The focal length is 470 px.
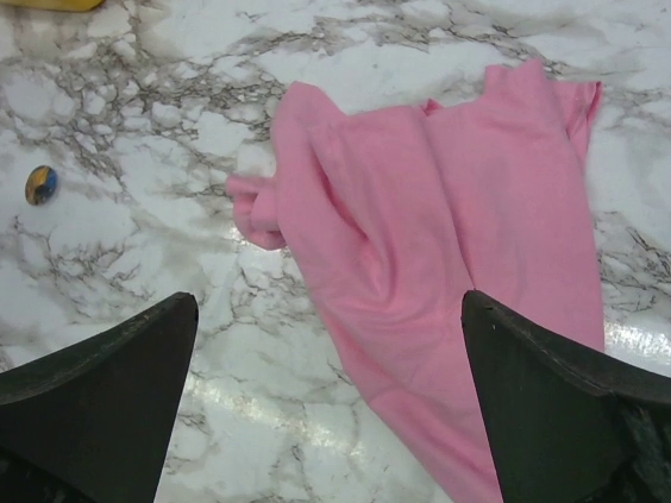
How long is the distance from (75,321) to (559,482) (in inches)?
18.50

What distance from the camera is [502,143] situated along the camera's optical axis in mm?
341

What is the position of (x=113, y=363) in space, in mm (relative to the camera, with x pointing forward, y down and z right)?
(98, 23, -46)

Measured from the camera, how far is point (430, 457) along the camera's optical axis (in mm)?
331

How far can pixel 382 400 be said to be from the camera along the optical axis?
0.350 meters

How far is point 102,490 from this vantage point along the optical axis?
0.308ft

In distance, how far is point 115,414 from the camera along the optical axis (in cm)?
9.9

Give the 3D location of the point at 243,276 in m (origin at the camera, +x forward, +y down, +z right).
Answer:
(0.409, 0.022, -0.080)

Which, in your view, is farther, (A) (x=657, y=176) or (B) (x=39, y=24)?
(B) (x=39, y=24)

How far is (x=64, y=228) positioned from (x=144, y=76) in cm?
17.6

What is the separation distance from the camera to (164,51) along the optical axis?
0.479 meters

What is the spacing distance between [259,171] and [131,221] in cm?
13.9

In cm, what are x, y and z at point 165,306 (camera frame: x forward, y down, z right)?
(13.0, 1.5, -4.7)

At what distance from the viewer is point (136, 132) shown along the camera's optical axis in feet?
1.546

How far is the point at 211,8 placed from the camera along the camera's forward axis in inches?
18.58

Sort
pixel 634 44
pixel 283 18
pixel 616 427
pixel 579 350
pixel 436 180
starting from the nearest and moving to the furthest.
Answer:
pixel 616 427
pixel 579 350
pixel 436 180
pixel 634 44
pixel 283 18

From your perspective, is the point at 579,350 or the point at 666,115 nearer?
the point at 579,350

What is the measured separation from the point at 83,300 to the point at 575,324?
1.414ft

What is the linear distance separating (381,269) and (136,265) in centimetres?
24.4

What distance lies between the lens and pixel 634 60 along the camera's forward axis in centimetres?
34.8

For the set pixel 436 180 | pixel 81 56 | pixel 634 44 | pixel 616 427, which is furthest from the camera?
pixel 81 56

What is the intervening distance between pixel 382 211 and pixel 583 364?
252 mm

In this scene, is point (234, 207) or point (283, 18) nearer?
point (234, 207)
